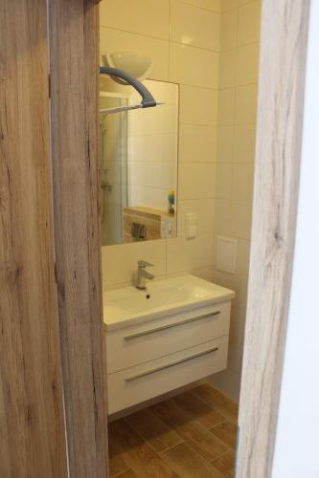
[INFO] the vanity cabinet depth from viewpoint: 2.69 m
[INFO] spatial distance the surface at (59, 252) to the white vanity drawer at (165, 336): 0.90 m
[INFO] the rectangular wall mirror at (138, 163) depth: 2.91 m
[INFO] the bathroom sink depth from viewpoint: 2.93 m
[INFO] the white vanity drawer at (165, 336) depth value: 2.67 m
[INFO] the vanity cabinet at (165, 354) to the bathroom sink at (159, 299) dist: 0.35 m
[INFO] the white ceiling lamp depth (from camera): 2.71 m
